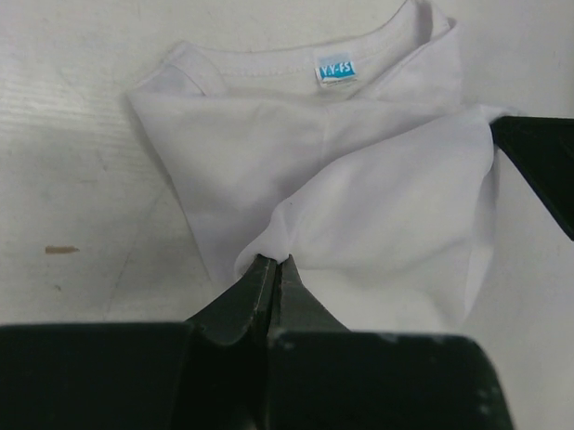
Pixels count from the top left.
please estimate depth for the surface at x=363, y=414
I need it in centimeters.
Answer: 2.8 centimeters
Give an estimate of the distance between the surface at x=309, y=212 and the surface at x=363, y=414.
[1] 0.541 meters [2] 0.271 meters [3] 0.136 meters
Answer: [3] 0.136 meters
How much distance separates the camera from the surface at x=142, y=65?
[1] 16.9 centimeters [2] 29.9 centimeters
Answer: [1] 16.9 centimeters
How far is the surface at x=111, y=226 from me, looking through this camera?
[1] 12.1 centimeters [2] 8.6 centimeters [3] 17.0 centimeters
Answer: [3] 17.0 centimeters
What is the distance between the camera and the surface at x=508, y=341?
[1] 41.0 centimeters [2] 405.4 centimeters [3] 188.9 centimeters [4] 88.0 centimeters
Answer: [1] 41.0 centimeters
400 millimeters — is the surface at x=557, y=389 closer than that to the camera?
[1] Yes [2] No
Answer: [2] No
